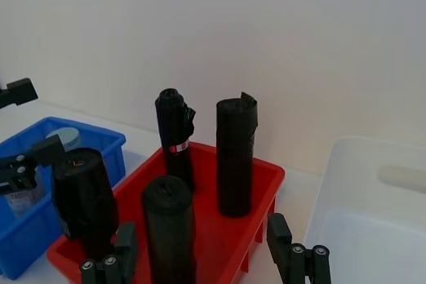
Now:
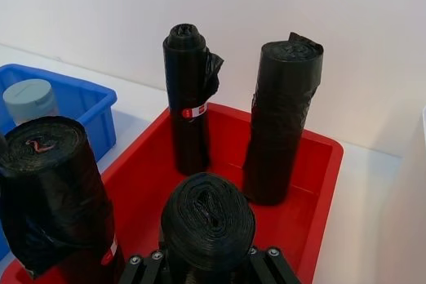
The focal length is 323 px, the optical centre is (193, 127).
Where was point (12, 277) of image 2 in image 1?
[54, 251]
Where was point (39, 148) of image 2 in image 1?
[76, 164]
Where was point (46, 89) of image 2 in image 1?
[75, 134]
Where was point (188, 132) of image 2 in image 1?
[175, 163]
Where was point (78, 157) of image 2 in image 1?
[97, 169]
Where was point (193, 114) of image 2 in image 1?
[178, 150]
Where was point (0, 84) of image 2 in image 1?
[41, 132]
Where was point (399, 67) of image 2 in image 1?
[330, 112]
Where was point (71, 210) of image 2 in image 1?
[92, 201]
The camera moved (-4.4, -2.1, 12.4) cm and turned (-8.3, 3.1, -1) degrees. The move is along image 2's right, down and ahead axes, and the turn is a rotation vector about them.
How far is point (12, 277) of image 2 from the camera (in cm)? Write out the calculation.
Same point in image 1: (54, 251)
Lens distortion: small
Corrected for the turn = (54, 251) rotated by (8.3, -3.1, 1) degrees = (38, 200)
Shift in y = 200 - 277 = -77 px
Pixels from centre = 200 - 127 = 73 px
Depth = (focal length · move down - pixels from centre · move ahead) / shift = (323 · (-2.1) - 73 · 12.4) / (-77) = (-678.3 - 905.2) / (-77) = -1583.5 / (-77) = 20.6 cm
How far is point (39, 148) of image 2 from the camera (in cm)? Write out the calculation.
Same point in image 1: (76, 164)
Lens distortion: small
Corrected for the turn = (76, 164) rotated by (8.3, -3.1, 1) degrees = (56, 115)
Shift in y = 115 - 148 = -33 px
Pixels from centre = 115 - 127 = -12 px
Depth = (focal length · move down - pixels from centre · move ahead) / shift = (323 · (-2.1) - (-12) · 12.4) / (-33) = (-678.3 - (-148.8)) / (-33) = -529.5 / (-33) = 16.0 cm
